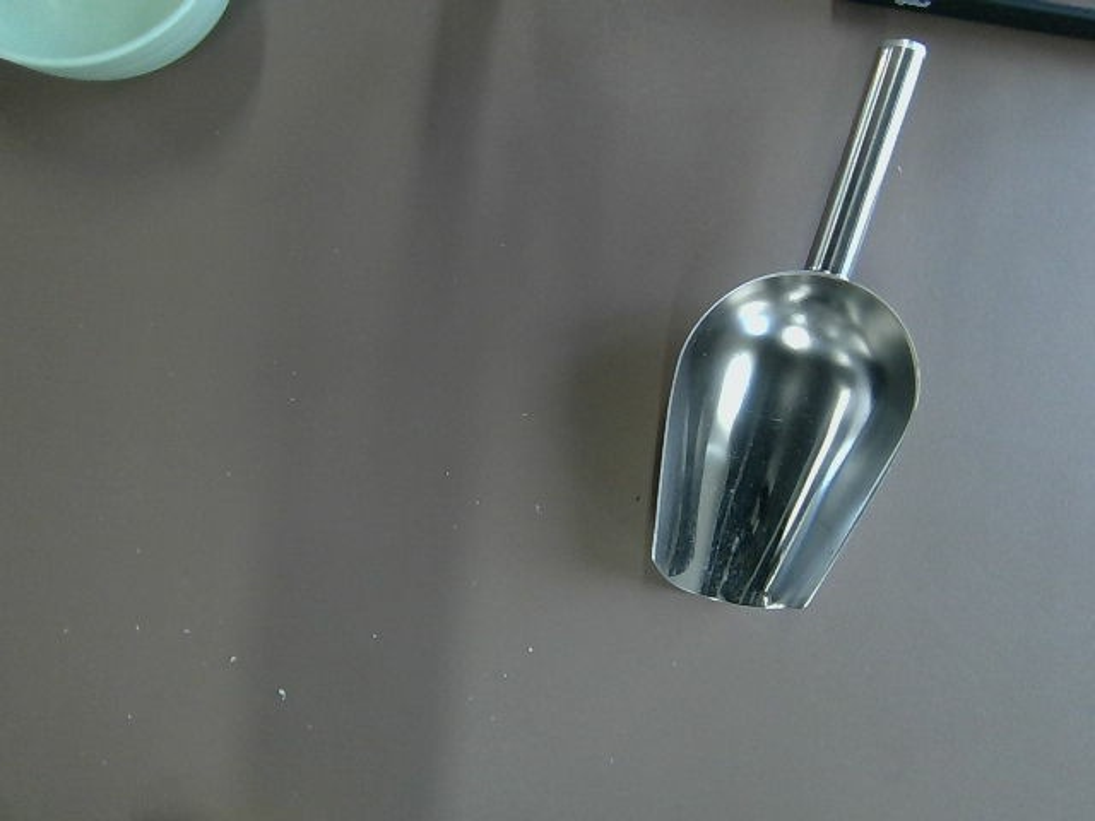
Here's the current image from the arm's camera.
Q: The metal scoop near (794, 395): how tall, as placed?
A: 5.6 centimetres.
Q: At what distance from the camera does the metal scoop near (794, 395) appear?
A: 33.2 centimetres.
